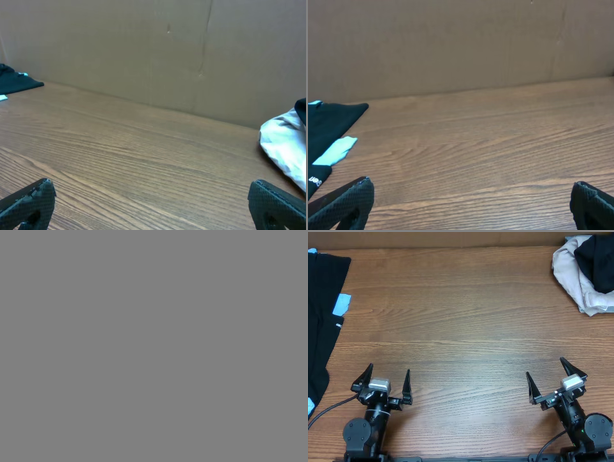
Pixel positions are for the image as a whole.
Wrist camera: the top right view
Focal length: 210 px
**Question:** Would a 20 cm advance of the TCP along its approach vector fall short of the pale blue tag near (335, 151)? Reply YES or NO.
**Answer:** YES

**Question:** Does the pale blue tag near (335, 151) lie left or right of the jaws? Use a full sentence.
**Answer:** For alignment with the pale blue tag near (335, 151), the direction of travel is left.

